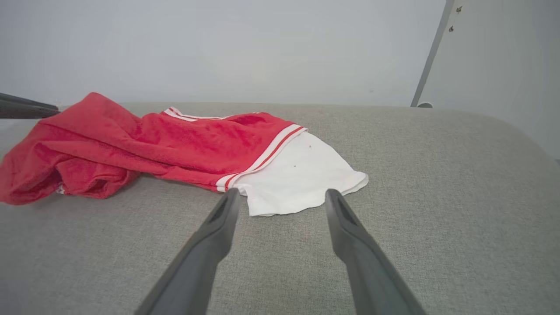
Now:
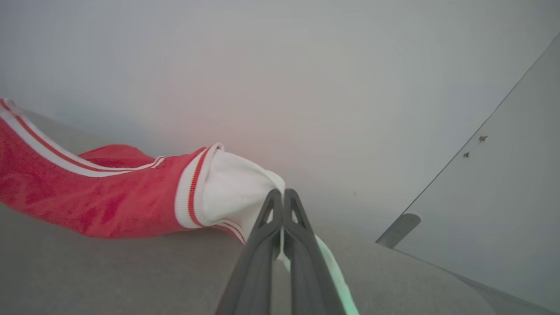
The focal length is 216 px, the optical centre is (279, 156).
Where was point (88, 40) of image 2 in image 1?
[152, 32]
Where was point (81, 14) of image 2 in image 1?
[145, 11]
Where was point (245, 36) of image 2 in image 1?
out of view
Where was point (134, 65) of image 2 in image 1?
[190, 42]
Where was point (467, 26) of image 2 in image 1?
out of view
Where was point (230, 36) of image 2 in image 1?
out of view
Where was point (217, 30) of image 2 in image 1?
out of view
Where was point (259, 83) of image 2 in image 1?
[293, 21]
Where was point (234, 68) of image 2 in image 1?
[272, 14]
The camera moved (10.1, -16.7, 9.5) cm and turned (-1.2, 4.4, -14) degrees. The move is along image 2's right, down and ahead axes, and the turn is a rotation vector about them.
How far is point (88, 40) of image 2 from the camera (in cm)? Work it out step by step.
Match in image 1: (152, 32)
Lens distortion: too large to triangulate
Estimated depth ≈ 40.2 cm
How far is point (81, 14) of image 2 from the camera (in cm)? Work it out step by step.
Match in image 1: (145, 11)
Lens distortion: too large to triangulate
Estimated depth ≈ 36.9 cm
